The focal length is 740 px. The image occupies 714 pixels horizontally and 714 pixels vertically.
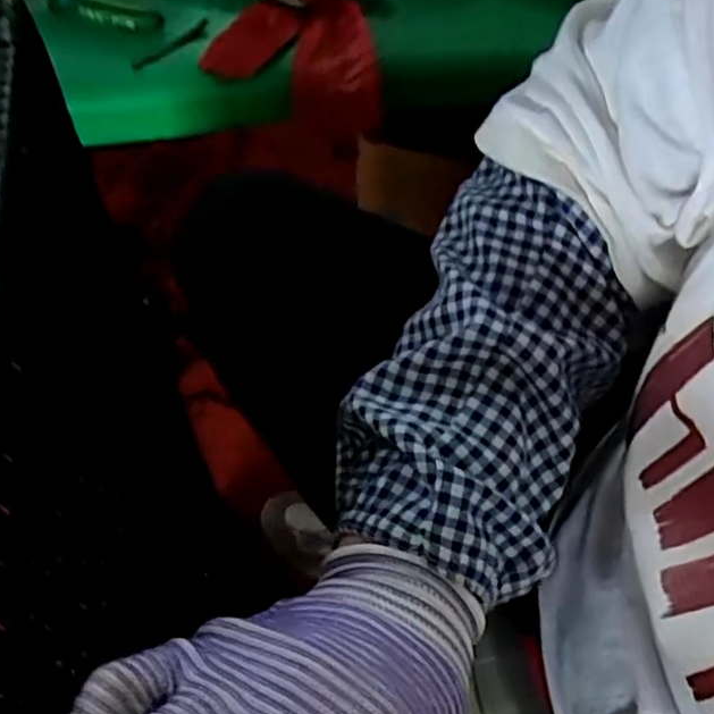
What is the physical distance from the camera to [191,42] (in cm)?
55.2

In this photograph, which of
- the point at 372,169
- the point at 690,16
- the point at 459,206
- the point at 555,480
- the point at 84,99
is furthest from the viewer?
the point at 372,169

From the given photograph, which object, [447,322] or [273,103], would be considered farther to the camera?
[273,103]

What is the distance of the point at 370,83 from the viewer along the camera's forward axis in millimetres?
525

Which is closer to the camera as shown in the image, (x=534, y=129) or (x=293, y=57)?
(x=534, y=129)

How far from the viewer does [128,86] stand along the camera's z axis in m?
0.53

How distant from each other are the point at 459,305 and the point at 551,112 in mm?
83

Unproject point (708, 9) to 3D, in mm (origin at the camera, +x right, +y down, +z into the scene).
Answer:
(110, -108, 236)

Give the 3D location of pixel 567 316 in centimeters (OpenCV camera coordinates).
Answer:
(8.6, -1.7, 30.4)

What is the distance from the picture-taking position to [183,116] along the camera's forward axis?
53.5 centimetres

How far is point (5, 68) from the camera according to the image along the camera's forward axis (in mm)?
321

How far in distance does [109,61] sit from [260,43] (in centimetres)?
11.1

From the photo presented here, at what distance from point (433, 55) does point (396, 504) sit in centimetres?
40.5

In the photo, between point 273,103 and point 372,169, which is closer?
point 273,103

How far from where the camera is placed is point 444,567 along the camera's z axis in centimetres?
25.3

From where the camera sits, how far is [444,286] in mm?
310

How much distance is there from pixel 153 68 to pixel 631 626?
1.548ft

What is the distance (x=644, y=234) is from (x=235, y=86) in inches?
13.23

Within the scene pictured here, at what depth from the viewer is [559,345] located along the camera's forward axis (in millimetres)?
283

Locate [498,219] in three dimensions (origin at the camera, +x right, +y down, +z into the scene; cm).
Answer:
(6.1, -5.8, 31.8)

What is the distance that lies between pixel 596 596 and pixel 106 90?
1.492 feet

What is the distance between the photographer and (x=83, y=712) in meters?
0.19

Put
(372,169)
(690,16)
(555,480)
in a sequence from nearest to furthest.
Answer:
(690,16) < (555,480) < (372,169)
